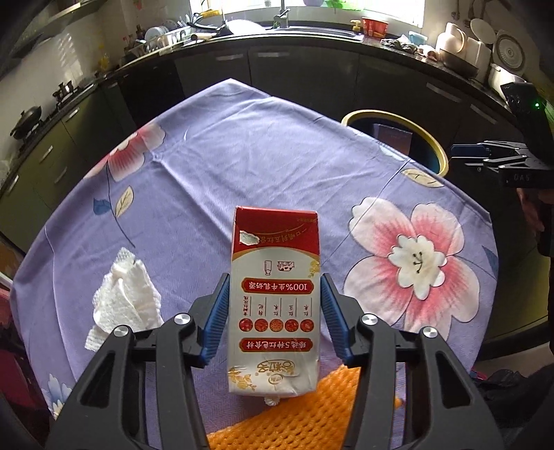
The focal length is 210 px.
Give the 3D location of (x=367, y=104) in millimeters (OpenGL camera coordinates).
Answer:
(323, 429, -608)

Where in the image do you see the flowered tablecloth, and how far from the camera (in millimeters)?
(242,166), 239 millimeters

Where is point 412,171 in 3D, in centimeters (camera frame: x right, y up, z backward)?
(17.4, 7.0, -22.2)

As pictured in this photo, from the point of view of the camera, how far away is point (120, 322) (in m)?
0.115

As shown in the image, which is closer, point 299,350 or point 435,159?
point 299,350

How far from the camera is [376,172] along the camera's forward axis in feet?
0.734

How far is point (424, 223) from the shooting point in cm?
18.3

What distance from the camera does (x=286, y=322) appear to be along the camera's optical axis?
10.0 cm

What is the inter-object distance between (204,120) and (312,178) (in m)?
0.220

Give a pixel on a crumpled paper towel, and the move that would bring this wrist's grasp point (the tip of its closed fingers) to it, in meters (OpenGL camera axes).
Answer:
(125, 298), offset (-0.112, -0.019, 0.007)

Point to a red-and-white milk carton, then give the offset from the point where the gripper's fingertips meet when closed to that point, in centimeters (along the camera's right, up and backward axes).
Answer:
(275, 301), offset (0.1, -0.3, 2.7)

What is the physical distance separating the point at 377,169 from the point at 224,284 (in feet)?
0.705

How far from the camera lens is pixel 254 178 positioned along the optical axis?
0.742ft

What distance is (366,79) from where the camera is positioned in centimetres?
53.0

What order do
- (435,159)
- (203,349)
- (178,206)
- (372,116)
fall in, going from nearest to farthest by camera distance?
(203,349), (178,206), (435,159), (372,116)

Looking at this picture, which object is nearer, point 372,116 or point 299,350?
point 299,350

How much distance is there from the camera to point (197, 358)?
6.0 cm

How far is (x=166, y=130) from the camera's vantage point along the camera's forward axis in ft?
0.965

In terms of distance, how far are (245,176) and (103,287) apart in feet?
0.642

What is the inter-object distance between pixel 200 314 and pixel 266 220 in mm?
61
